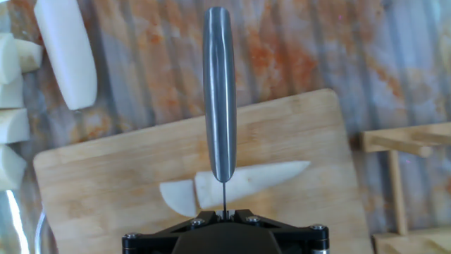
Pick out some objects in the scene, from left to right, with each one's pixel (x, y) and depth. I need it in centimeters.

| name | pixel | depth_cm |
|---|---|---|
| white radish piece | [30, 53] | 36.5 |
| white radish piece | [63, 29] | 35.3 |
| wooden cutting board | [94, 193] | 35.3 |
| white radish piece | [179, 196] | 33.6 |
| white radish piece | [247, 180] | 32.0 |
| wooden rack | [416, 140] | 33.4 |

